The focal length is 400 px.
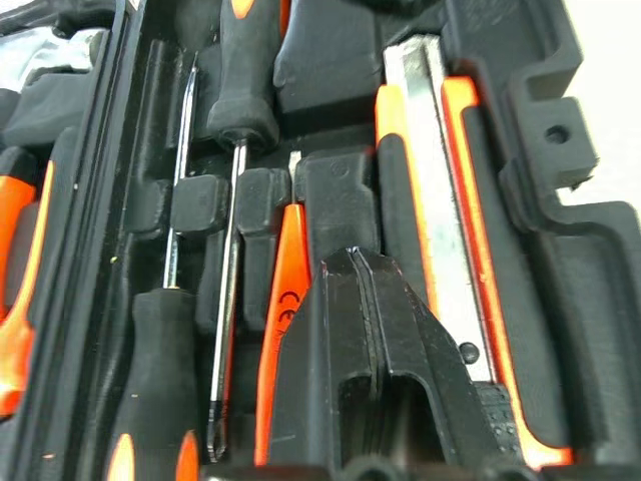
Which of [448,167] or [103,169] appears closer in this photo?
[448,167]

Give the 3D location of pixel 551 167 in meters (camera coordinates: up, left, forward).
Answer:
(0.017, -0.053, 0.090)

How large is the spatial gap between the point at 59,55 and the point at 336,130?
0.143 m

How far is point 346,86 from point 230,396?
10.0 cm

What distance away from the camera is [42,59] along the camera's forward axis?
0.187m

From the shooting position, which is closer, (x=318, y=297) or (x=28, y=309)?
(x=318, y=297)

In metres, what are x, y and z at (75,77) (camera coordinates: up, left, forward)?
(0.071, 0.107, 0.171)

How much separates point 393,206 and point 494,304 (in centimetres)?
3.5

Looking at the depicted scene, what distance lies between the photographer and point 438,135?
113 mm

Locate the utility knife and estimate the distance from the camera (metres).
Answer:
(442, 200), 0.107 metres

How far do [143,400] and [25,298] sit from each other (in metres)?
0.063

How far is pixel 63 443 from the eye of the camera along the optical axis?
107 millimetres

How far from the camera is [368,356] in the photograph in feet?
0.197

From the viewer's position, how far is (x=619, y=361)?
7.9 centimetres

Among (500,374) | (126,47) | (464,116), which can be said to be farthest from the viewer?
(126,47)

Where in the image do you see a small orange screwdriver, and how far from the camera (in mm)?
[279, 320], 107 mm

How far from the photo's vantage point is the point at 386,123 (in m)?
0.117

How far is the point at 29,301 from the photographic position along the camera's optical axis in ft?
0.433

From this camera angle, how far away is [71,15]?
0.631ft
